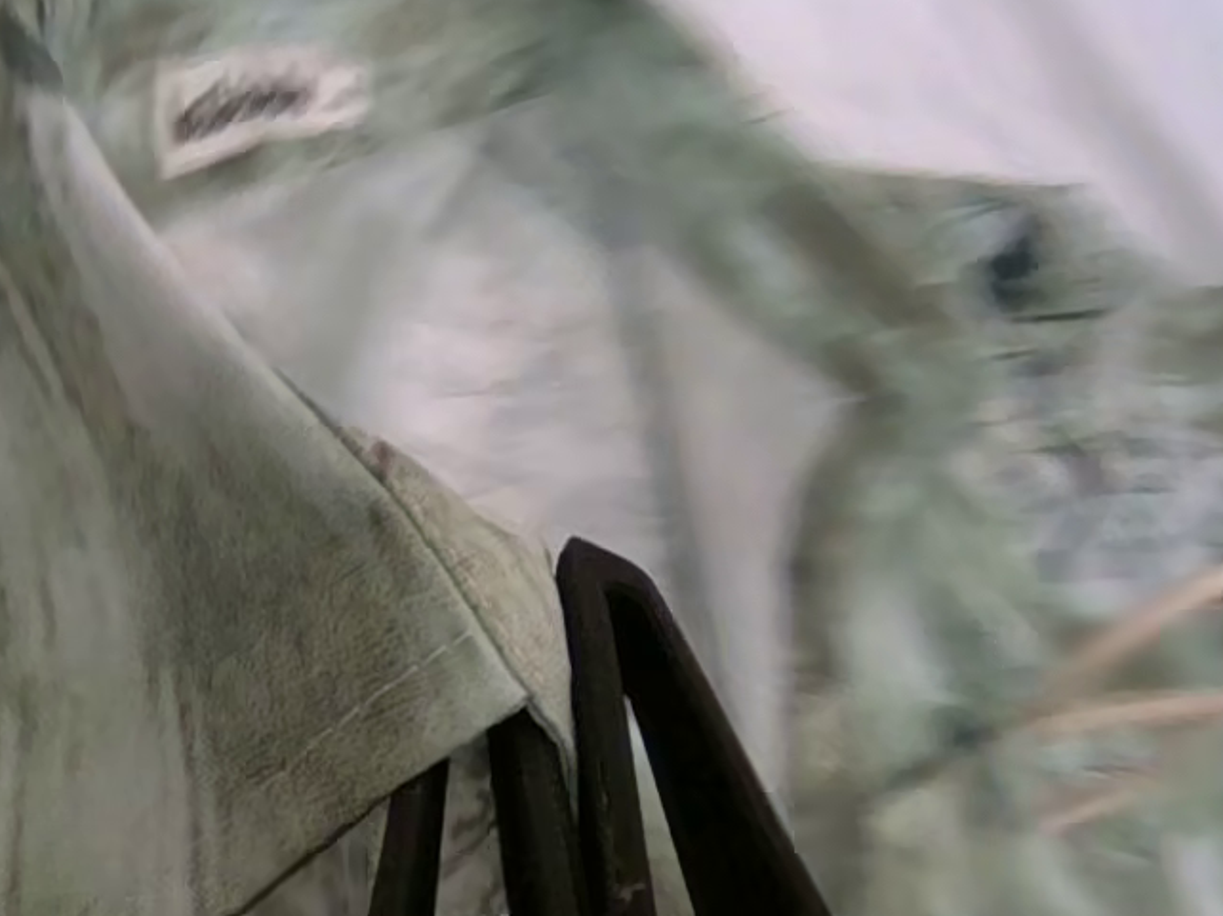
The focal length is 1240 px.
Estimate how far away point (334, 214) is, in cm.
25.4
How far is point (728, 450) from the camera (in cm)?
28.8
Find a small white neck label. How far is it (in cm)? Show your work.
Position in the image: (246, 98)
Edge pixels: (242, 50), (268, 141)
Size in pixels = √((268 - 242)² + (141 - 50)²) = 95 px
True size ≈ 1.8 cm
Distance from the camera = focal length · true size / size in pixels = 1240 · 1.8 / 95 = 23.5 cm
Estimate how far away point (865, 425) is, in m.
0.310
